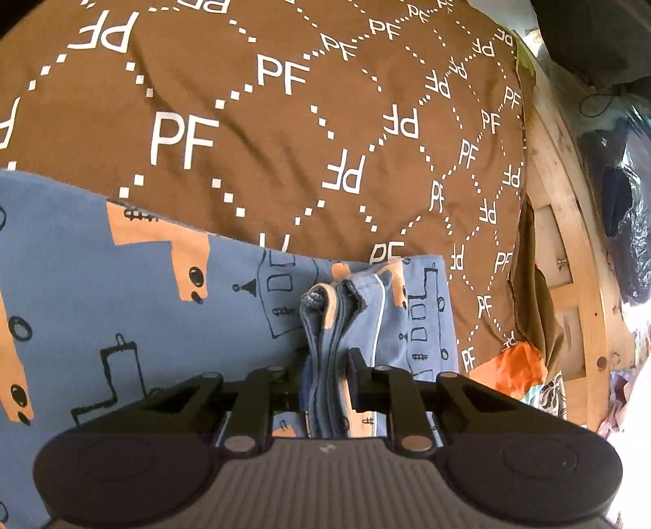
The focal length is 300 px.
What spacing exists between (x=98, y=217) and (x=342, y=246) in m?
0.146

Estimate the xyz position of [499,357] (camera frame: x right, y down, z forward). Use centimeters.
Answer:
(20.8, 9.5, 31.6)

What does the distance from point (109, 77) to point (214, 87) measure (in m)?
0.054

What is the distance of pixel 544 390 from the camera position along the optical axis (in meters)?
0.342

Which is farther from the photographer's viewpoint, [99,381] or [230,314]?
[230,314]

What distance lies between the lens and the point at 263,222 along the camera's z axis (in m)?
0.154

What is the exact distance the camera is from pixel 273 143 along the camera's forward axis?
0.470 ft

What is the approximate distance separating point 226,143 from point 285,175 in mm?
38

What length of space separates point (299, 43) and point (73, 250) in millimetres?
175

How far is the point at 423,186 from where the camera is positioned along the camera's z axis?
223 mm

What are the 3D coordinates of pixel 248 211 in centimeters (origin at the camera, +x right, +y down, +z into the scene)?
(-4.1, -3.5, 14.6)

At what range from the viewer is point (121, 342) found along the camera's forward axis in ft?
0.309

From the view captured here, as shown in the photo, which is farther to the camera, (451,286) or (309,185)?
(451,286)

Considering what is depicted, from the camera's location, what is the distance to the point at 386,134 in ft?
0.631

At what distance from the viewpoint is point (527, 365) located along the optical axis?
0.309 metres

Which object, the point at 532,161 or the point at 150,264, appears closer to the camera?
the point at 150,264

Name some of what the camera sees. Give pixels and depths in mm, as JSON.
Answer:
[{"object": "pants", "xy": [163, 326], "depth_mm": 109}, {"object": "brown bedspread", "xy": [285, 122], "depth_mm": 144}]

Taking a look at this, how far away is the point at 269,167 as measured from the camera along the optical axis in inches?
5.74
